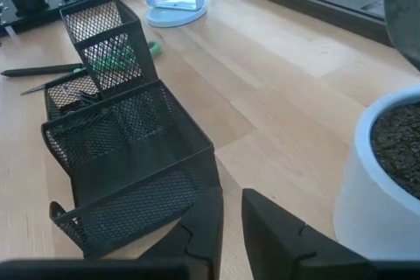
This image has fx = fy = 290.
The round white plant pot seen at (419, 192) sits 7.5 centimetres from the gripper's fingertips.
